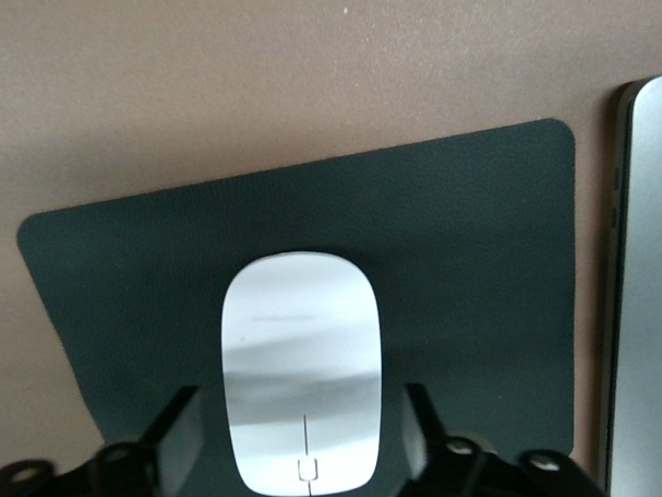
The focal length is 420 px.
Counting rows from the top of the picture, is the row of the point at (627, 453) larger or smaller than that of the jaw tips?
larger
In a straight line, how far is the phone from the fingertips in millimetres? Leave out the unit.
152
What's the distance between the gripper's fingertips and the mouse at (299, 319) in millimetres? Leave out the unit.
36
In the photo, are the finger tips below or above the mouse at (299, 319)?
below
